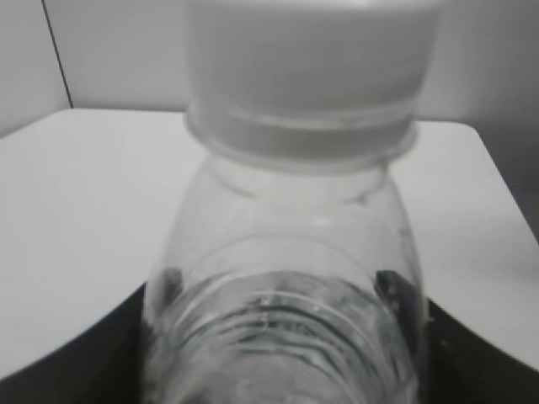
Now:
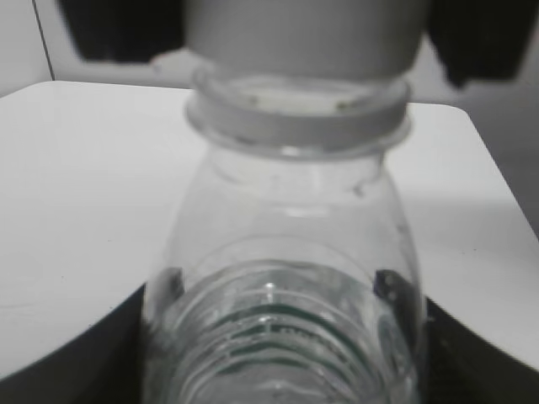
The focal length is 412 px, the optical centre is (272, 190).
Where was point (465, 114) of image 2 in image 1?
[475, 132]
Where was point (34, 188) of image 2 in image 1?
[56, 220]
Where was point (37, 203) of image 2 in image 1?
[60, 236]
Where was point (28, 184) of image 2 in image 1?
[50, 217]
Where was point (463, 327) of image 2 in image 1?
on the gripper
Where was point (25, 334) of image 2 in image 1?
hidden
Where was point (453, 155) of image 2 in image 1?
[463, 176]
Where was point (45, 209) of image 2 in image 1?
[67, 243]
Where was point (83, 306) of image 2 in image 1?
hidden
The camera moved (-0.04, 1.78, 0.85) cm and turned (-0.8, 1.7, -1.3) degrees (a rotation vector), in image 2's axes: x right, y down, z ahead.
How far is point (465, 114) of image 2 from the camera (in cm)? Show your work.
Same point in image 1: (475, 132)
Lens distortion: small
Without the rotation = (475, 132) rotated by (0.8, -1.7, 1.3) degrees = (462, 131)
Parallax in y = 131 - 114 = 17 px
Pixels from centre = 131 - 190 = -59 px
Depth = (focal length * move down - pixels from centre * move ahead) / parallax = (412 * 1.78 - (-59) * 0.85) / 17 = (733.36 - (-50.15)) / 17 = 783.51 / 17 = 46.1 cm
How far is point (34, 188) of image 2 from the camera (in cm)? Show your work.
Same point in image 1: (56, 220)
Lens distortion: small
Without the rotation = (56, 220) rotated by (0.8, -1.7, 1.3) degrees = (40, 210)
Parallax in y = 210 - 188 = 22 px
Pixels from centre = 210 - 190 = 20 px
Depth = (focal length * move down - pixels from centre * move ahead) / parallax = (412 * 1.78 - 20 * 0.85) / 22 = (733.36 - 17) / 22 = 716.36 / 22 = 32.6 cm
